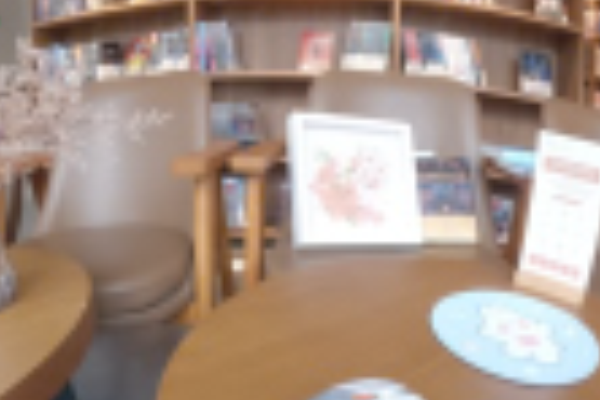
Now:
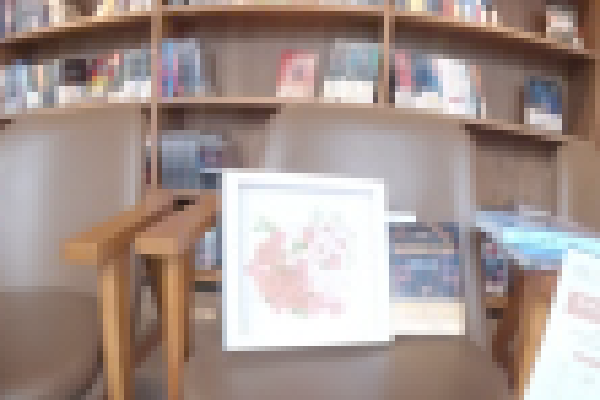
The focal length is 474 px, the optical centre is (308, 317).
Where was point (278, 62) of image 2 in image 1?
[299, 40]
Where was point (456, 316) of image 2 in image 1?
[470, 227]
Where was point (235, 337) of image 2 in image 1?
[305, 236]
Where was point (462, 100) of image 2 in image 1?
[463, 71]
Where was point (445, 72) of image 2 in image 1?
[449, 47]
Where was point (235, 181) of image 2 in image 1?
[299, 120]
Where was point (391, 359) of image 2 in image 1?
[423, 256]
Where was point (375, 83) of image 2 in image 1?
[388, 57]
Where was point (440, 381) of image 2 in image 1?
[464, 266]
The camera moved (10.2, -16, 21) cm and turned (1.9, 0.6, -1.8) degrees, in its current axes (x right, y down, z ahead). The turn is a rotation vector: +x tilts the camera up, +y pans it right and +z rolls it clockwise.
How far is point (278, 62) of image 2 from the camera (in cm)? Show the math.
Match in image 1: (299, 40)
Lens distortion: too large to triangulate
Estimated depth ≈ 178.5 cm
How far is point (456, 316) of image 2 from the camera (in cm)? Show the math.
Match in image 1: (470, 227)
Lens distortion: too large to triangulate
Estimated depth ≈ 84.9 cm
